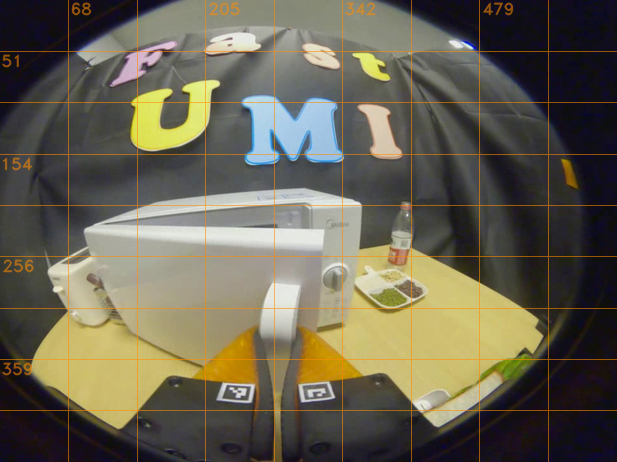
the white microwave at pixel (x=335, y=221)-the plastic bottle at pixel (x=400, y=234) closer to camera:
white microwave
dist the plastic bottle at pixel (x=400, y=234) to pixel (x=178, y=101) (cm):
93.6
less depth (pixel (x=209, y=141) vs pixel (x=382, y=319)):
pixel (x=382, y=319)
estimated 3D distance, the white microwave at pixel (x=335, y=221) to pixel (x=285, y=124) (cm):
60.1
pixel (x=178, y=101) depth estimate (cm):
50.6
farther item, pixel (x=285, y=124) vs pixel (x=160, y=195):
pixel (x=285, y=124)
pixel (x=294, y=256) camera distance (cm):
13.2
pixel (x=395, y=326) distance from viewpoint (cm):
37.9
